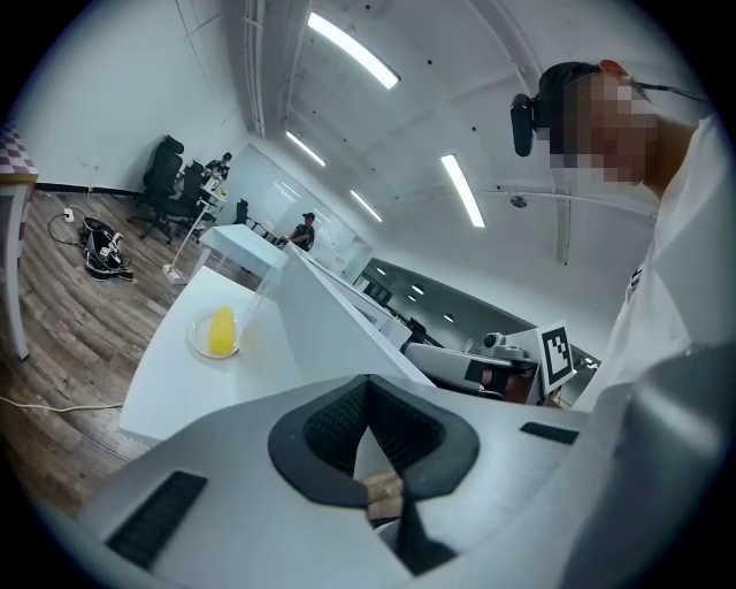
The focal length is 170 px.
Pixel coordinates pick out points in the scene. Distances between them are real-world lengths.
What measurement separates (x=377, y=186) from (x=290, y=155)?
2.79 metres

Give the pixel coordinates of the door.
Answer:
(335, 327)

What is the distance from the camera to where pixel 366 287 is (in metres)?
4.14

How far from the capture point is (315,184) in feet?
15.51

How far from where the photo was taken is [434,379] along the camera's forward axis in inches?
6.28

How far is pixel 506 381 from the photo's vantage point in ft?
0.48

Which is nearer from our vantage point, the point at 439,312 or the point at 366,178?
the point at 366,178

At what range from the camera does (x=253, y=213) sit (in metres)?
4.16

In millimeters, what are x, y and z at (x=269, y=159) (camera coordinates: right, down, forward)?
(-2757, -3797, 3890)

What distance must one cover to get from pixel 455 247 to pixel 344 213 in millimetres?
3592

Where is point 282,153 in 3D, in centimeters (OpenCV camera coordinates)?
(-244.3, -404.2, 400.0)

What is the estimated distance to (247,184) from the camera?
12.637ft

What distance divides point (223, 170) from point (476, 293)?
5.72 meters

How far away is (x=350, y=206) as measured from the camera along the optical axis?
5.39m

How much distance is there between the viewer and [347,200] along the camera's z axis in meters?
5.29

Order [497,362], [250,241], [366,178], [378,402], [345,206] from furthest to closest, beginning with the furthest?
1. [345,206]
2. [366,178]
3. [250,241]
4. [497,362]
5. [378,402]

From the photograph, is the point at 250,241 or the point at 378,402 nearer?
the point at 378,402

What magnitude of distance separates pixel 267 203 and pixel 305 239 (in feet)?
8.21
